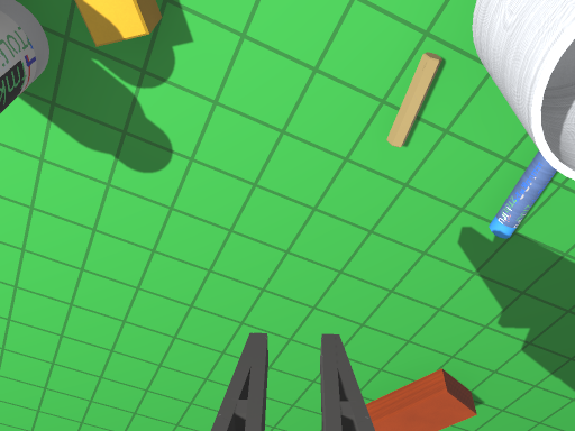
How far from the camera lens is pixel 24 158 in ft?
0.952

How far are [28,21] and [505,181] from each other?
25.1cm

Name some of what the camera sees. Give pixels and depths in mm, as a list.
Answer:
- marker (522, 196): 278 mm
- block (118, 19): 216 mm

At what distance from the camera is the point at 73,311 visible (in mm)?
367

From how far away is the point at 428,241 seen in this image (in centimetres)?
31.5

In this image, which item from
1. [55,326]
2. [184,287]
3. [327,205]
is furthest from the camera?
[55,326]

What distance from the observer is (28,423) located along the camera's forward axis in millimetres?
462

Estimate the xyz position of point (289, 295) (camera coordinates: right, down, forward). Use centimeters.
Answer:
(0.1, 5.3, 34.8)

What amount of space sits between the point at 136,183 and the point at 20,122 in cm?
6.6

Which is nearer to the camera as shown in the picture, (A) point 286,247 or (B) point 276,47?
(B) point 276,47

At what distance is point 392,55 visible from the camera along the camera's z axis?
0.807ft

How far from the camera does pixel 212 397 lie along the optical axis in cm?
42.5

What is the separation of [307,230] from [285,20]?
124 millimetres

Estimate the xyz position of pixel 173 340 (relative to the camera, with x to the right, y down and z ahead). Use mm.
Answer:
(-83, 91, 382)

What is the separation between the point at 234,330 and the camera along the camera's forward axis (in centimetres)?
37.3

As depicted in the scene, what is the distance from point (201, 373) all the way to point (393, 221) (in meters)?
0.201

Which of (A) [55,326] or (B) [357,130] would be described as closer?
(B) [357,130]

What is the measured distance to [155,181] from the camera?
0.971 feet
